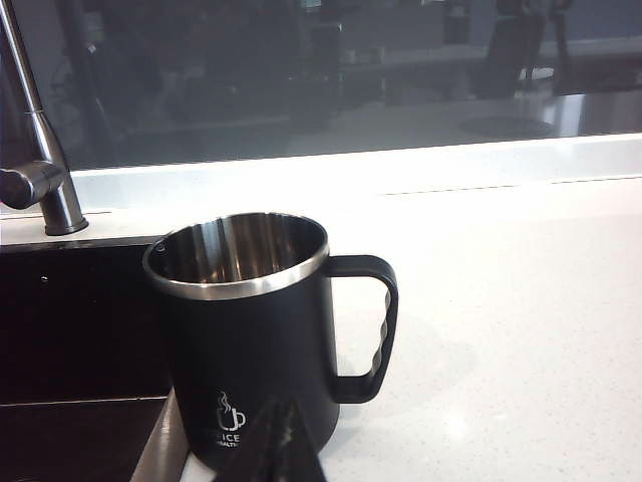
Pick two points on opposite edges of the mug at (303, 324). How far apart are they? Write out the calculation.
True size ≈ 10.7 cm
Edge pixels: (168, 359), (397, 301)
Size in pixels = √((397 - 168)² + (359 - 301)²) = 236 px
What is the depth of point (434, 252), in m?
0.45
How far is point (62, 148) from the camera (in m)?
0.60
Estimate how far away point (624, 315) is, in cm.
33.2
